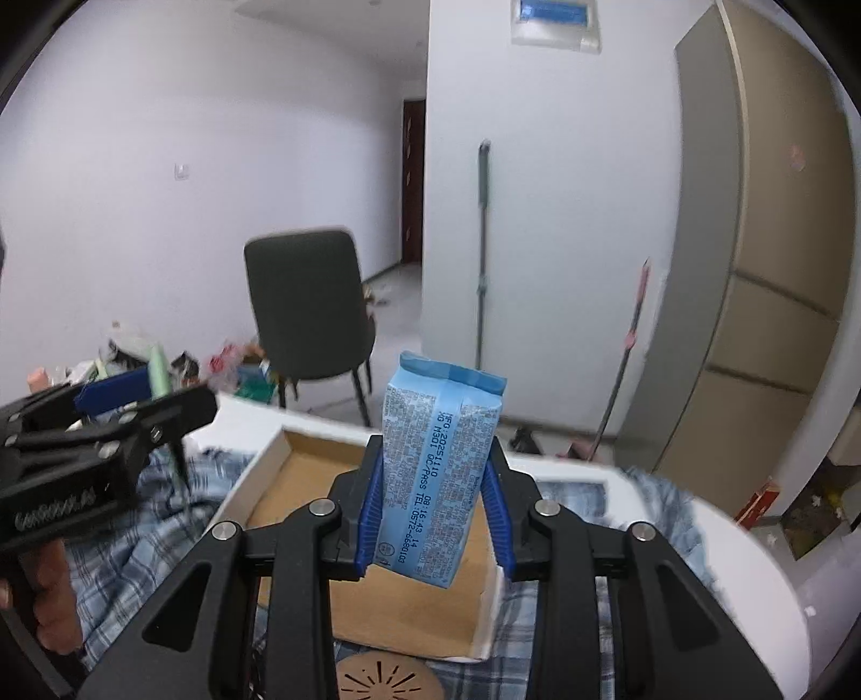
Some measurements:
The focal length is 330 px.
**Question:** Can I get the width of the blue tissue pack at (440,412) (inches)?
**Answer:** 1.2 inches

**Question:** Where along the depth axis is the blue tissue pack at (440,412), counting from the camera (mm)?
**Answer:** 101 millimetres

